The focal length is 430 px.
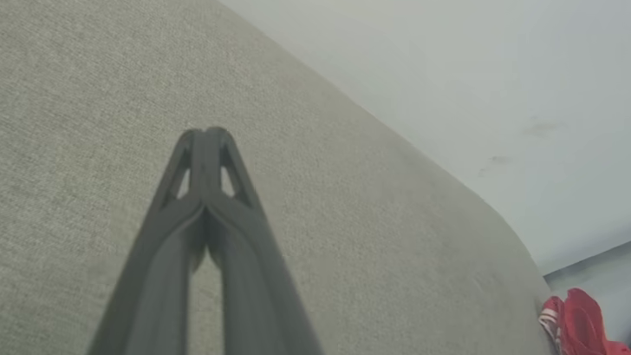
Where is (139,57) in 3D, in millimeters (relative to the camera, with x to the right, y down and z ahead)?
(-116, -79, 260)

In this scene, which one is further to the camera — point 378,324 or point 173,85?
point 378,324

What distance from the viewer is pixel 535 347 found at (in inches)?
20.06

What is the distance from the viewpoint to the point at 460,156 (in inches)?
36.28

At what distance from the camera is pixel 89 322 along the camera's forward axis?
0.550 feet

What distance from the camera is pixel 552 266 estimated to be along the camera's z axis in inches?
48.87

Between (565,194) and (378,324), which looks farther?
(565,194)

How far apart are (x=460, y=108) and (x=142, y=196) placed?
72.1 centimetres

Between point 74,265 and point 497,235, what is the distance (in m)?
0.58

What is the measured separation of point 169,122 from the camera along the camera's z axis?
0.819ft

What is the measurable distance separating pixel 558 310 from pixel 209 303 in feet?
1.59

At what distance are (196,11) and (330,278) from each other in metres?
0.26

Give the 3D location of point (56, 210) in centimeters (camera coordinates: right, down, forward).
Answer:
(-11.3, 1.6, 17.2)

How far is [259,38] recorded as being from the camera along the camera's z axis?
1.440ft

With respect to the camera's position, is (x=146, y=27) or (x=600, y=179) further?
(x=600, y=179)

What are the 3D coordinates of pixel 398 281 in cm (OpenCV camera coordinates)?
(6.0, 7.8, 35.7)

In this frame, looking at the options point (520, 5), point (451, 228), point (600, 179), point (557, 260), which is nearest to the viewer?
point (451, 228)

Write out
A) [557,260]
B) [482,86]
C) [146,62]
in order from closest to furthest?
1. [146,62]
2. [482,86]
3. [557,260]

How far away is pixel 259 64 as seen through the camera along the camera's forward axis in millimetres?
389

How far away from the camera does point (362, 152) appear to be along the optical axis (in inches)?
17.55

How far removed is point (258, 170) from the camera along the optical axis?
0.953 feet

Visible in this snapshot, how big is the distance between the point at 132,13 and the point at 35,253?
0.20 metres

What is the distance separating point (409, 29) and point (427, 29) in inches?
1.14
